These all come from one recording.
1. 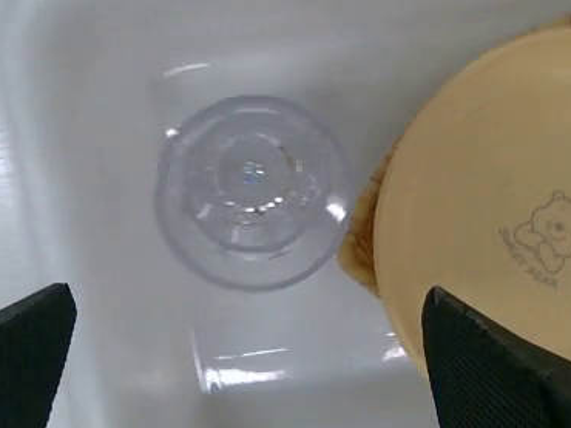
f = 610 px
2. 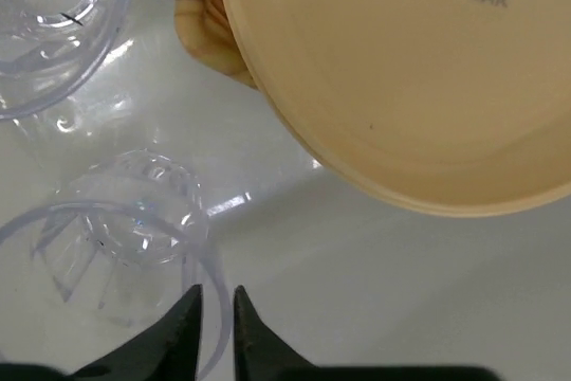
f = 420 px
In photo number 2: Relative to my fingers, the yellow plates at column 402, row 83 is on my right.
